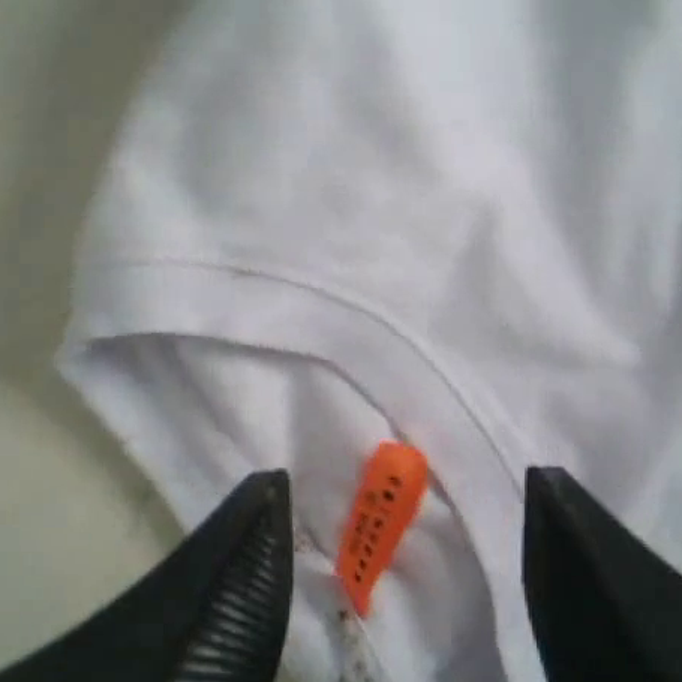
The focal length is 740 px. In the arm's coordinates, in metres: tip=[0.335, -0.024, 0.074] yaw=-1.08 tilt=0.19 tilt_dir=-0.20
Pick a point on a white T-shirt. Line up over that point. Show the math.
White T-shirt: pixel (504, 236)
Where the gripper would land: (371, 388)
Error right in the picture ≈ 0.037 m
Error up in the picture ≈ 0.038 m
Picture right, in the arm's axes = (cos(yaw), sin(yaw)) = (cos(-1.08), sin(-1.08)) = (0.471, -0.882)
Picture up, in the arm's axes = (-sin(yaw), cos(yaw)) = (0.882, 0.471)
Move = error right * picture right + error up * picture up = 0.037 * (0.471, -0.882) + 0.038 * (0.882, 0.471) = (0.051, -0.015) m
New position = tip + move = (0.335, -0.024) + (0.051, -0.015) = (0.386, -0.039) m
Distance to move = sqrt(0.051^2 + (-0.015)^2) = 0.053 m
Lined up before the move (within 0.02 m)? 0.053 >= 0.02, so no
